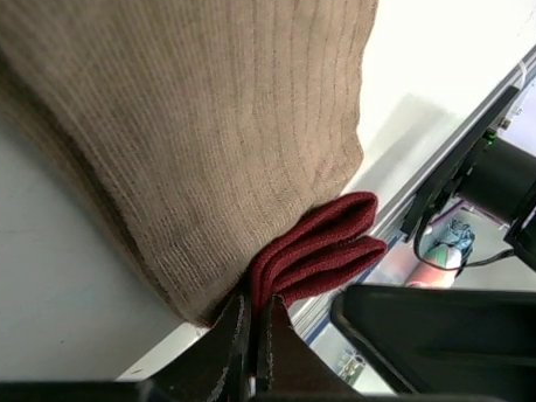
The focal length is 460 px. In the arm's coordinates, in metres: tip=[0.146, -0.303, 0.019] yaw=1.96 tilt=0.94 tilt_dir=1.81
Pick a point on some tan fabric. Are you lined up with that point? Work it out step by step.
Tan fabric: at (189, 91)
Where the gripper would land if lowered straight down: (236, 283)
Error right in the image ~ -0.006 m
Error up in the image ~ 0.081 m
Image right, in the arm's axes = (cos(yaw), sin(yaw)) = (cos(1.96), sin(1.96)) = (-0.379, 0.925)
Image up, in the arm's axes = (-sin(yaw), cos(yaw)) = (-0.925, -0.379)
Move = error right * image right + error up * image up = -0.006 * (-0.379, 0.925) + 0.081 * (-0.925, -0.379) = (-0.073, -0.036) m
New position = tip + move = (0.146, -0.303) + (-0.073, -0.036) = (0.073, -0.339) m
Distance to move = sqrt((-0.073)**2 + (-0.036)**2) = 0.081 m
Lined up (within 0.02 m)? 0.081 >= 0.02, so no
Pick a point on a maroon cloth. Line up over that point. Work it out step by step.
Maroon cloth: at (324, 253)
Where the gripper would land if lowered straight down: (236, 283)
Error right in the image ~ 0.026 m
Error up in the image ~ 0.001 m
Image right, in the arm's axes = (cos(yaw), sin(yaw)) = (cos(1.96), sin(1.96)) = (-0.379, 0.925)
Image up, in the arm's axes = (-sin(yaw), cos(yaw)) = (-0.925, -0.379)
Move = error right * image right + error up * image up = 0.026 * (-0.379, 0.925) + 0.001 * (-0.925, -0.379) = (-0.011, 0.024) m
New position = tip + move = (0.146, -0.303) + (-0.011, 0.024) = (0.135, -0.279) m
Distance to move = sqrt((-0.011)**2 + 0.024**2) = 0.026 m
Already lined up (within 0.02 m)? 0.026 >= 0.02, so no
